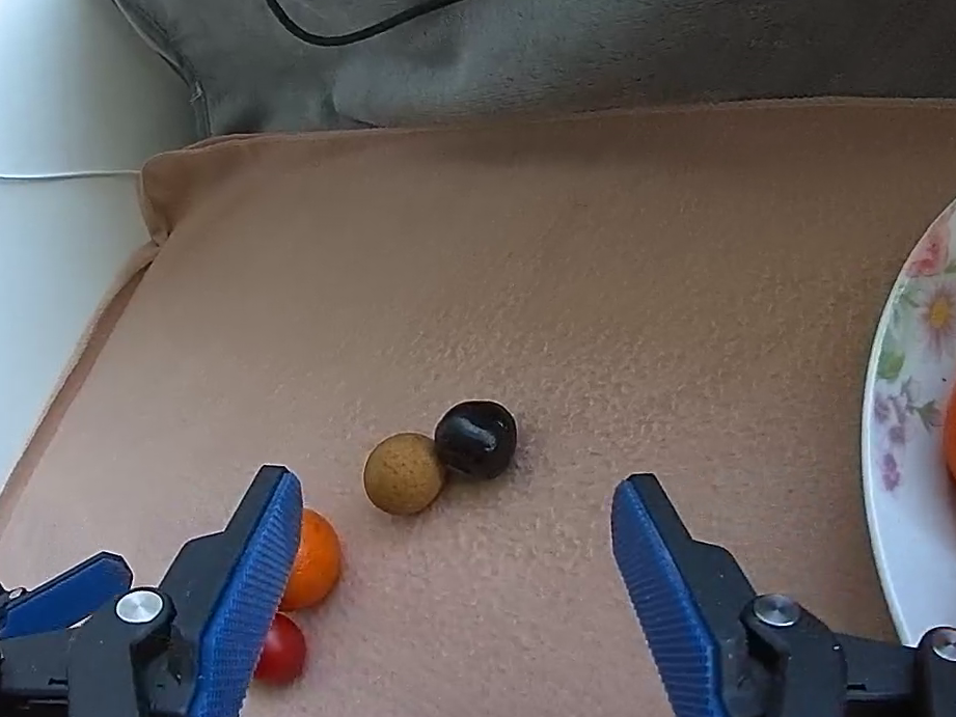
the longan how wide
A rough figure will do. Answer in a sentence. The real width of the longan is roughly 26 millimeters.
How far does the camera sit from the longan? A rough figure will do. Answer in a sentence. Relative to the camera, the longan sits at a depth of 194 millimeters.
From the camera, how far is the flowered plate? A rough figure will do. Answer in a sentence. In camera coordinates, the flowered plate has a depth of 125 millimeters.
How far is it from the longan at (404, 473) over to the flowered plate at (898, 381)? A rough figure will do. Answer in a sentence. A straight line from the longan to the flowered plate would be 143 millimeters long.
